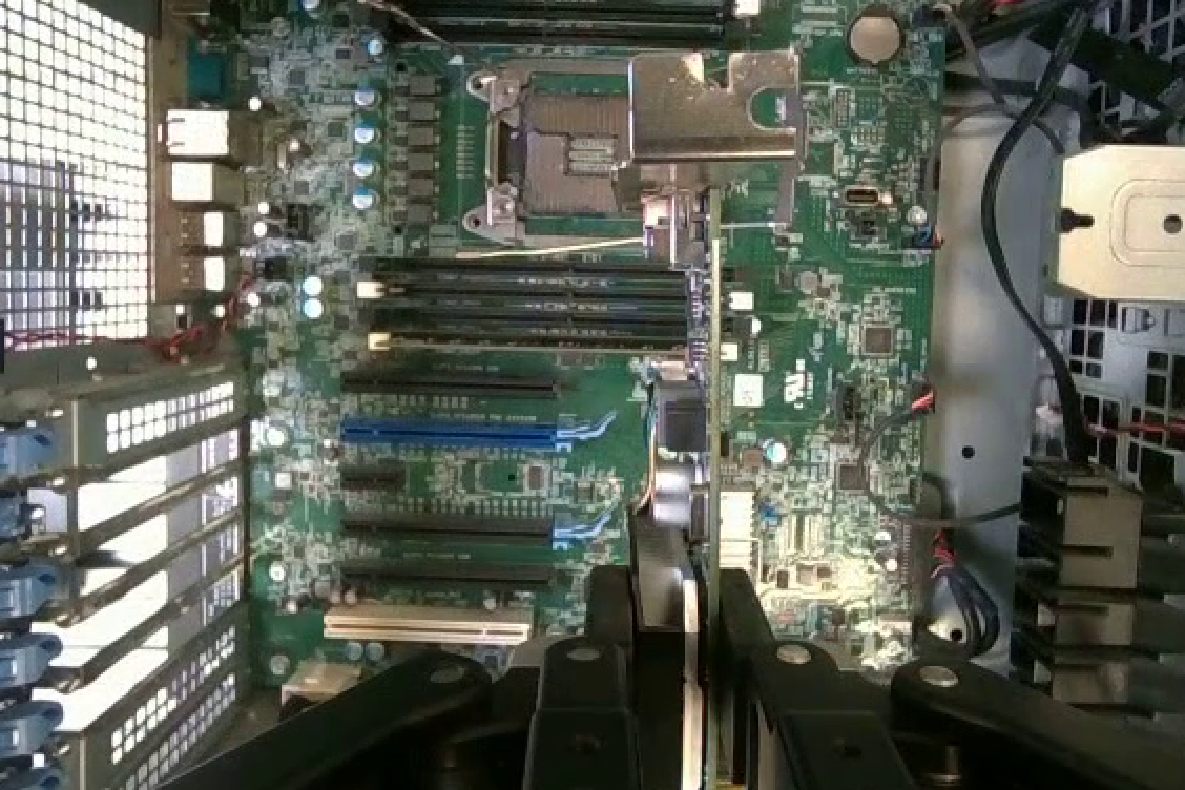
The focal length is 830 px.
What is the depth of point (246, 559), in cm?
35.4
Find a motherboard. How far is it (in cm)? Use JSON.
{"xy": [589, 236], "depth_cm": 33.8}
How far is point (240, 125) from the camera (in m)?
0.323
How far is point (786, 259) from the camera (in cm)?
33.9
